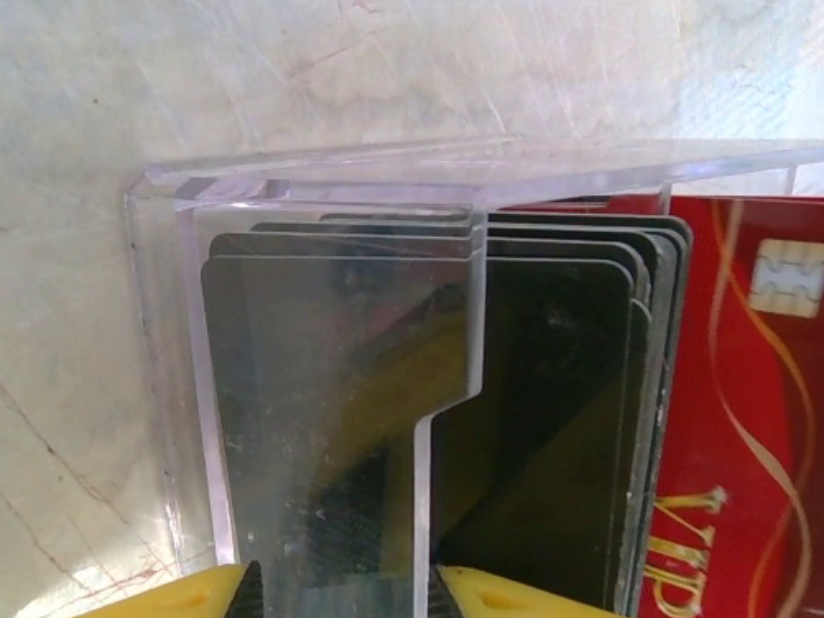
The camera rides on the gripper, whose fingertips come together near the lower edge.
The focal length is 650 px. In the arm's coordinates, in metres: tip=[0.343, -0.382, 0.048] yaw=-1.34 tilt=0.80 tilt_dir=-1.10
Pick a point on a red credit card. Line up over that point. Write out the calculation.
Red credit card: pixel (765, 484)
Going straight down, the gripper lands at: (325, 588)
Offset right in the image ≈ 0.063 m
Offset up in the image ≈ 0.009 m
Image right, in the arm's axes = (cos(yaw), sin(yaw)) = (cos(-1.34), sin(-1.34)) = (0.229, -0.973)
Image up, in the arm's axes = (-sin(yaw), cos(yaw)) = (0.973, 0.229)
Move = offset right · image right + offset up · image up = 0.063 · (0.229, -0.973) + 0.009 · (0.973, 0.229) = (0.023, -0.059) m
New position = tip + move = (0.343, -0.382) + (0.023, -0.059) = (0.366, -0.441) m
Distance to move = √(0.023² + (-0.059)²) = 0.063 m
Lined up already (within 0.02 m)? 0.063 ≥ 0.02, so no
